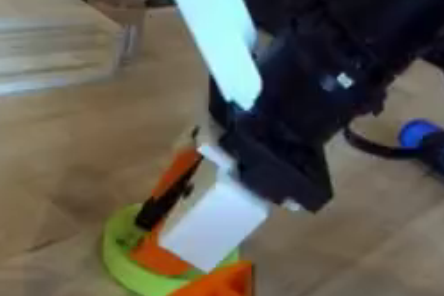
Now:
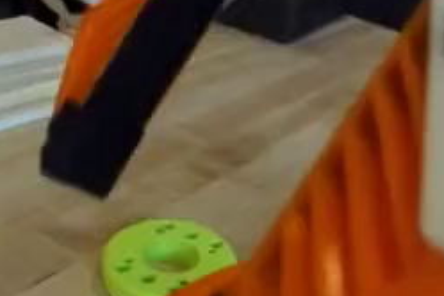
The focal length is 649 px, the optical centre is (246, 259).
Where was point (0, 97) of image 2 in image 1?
[21, 58]
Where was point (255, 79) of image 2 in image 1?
hidden
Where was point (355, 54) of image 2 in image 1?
hidden
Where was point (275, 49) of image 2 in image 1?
hidden
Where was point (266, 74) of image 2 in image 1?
hidden
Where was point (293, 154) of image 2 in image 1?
hidden
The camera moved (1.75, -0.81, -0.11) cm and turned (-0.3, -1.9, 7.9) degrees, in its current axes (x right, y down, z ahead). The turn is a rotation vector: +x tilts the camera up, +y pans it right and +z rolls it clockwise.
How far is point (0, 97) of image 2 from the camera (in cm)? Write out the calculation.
Same point in image 1: (21, 58)
Lens distortion: small
With the camera's turn undone = (21, 58) rotated by (0.3, 1.9, -7.9) degrees = (19, 88)
Shift in x = 19 − 0 = 19 px
Pixels from centre = 19 − 246 = -227 px
Depth = (focal length × move right − pixels from centre × move ahead) / shift = (649 × 1.75 − (-227) × (-0.11)) / 19 = (1135.75 − 24.97) / 19 = 1110.78 / 19 = 58.5 cm
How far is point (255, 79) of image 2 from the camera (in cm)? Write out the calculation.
Same point in image 1: hidden, so can't triangulate
Depth ≈ 75.8 cm
